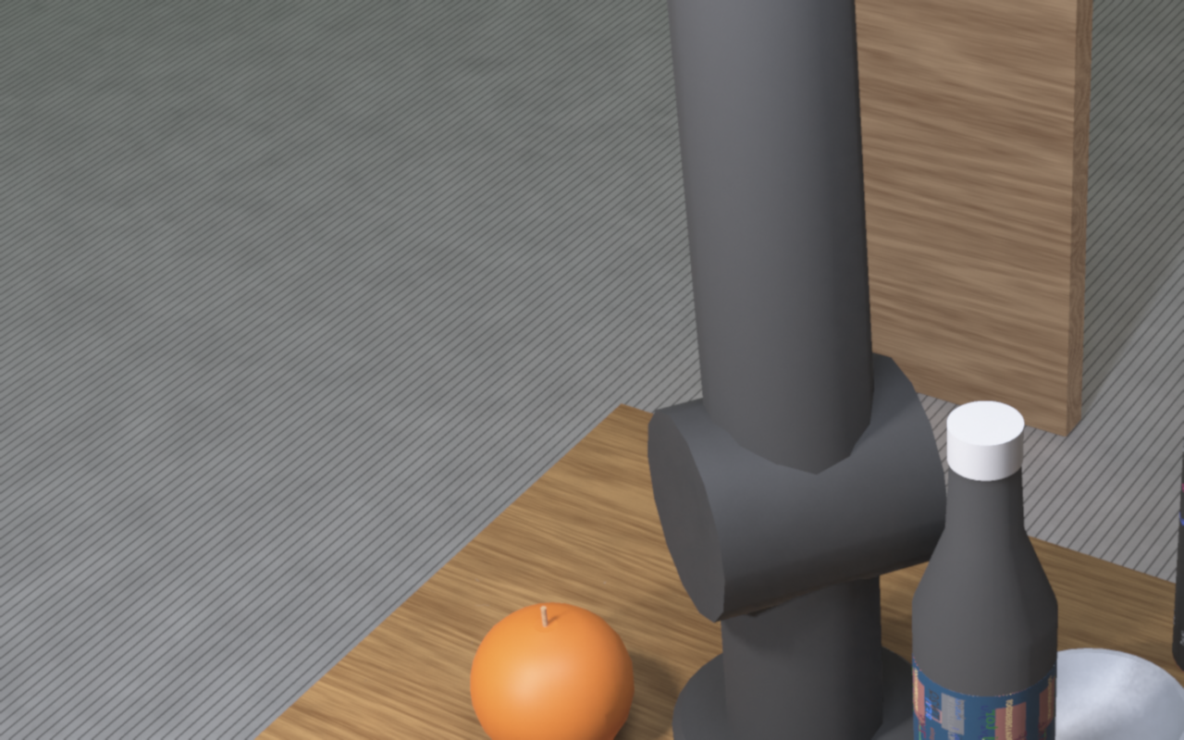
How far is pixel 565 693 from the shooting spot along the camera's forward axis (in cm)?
118.7

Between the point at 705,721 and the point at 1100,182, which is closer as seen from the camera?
the point at 705,721

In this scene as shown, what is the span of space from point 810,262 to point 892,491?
11.5cm

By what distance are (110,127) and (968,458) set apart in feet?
7.634

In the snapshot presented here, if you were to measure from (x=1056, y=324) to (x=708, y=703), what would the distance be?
1.323 m

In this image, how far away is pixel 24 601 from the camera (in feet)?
8.024

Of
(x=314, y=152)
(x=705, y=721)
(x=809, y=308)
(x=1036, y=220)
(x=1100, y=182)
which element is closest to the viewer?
(x=809, y=308)

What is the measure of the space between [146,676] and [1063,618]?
1237 millimetres

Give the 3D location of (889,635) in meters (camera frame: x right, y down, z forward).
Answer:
(0.146, 0.130, 1.287)

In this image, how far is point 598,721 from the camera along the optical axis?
1196 millimetres

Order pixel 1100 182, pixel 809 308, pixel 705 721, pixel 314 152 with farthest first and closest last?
pixel 314 152, pixel 1100 182, pixel 705 721, pixel 809 308

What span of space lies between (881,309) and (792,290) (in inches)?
61.16

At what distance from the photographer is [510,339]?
9.010 feet

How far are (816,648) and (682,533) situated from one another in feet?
0.251

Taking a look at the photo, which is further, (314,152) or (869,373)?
(314,152)

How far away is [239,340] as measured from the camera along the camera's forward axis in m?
2.787

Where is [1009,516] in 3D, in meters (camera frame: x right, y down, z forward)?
(0.166, 0.058, 1.044)

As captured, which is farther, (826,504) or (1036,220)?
(1036,220)

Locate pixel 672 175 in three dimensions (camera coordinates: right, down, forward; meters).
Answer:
(0.091, -0.222, 3.002)

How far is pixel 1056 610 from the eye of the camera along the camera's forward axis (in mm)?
1078

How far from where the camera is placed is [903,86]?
2.417 metres

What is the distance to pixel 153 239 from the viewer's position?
9.771 ft

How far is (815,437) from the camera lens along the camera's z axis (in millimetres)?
1069
